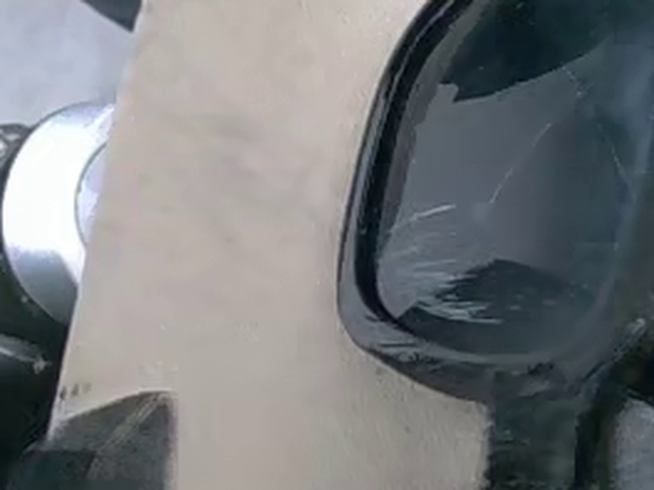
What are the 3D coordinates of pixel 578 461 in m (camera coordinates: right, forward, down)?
(0.025, 0.095, 0.021)

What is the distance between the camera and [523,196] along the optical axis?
10.1 centimetres

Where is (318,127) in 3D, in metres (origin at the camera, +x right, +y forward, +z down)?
(-0.001, 0.142, -0.016)

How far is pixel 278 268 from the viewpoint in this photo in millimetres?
136

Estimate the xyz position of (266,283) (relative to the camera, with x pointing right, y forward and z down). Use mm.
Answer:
(-8, 136, 6)

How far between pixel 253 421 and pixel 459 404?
0.102 feet

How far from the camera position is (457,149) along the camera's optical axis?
110 mm

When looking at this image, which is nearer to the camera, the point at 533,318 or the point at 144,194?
the point at 533,318

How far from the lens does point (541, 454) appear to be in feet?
0.323

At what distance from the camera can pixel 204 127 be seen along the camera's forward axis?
0.498ft

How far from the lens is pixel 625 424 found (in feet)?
0.300

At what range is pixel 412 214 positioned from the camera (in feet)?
0.364

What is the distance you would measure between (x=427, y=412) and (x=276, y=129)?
0.051m

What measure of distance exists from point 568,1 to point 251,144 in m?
0.056

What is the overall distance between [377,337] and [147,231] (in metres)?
0.055

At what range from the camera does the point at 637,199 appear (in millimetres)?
91

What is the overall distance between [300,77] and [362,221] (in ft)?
0.129

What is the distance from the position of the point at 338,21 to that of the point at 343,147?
21 millimetres

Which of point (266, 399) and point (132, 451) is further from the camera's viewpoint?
point (266, 399)

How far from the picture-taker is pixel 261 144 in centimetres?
14.5
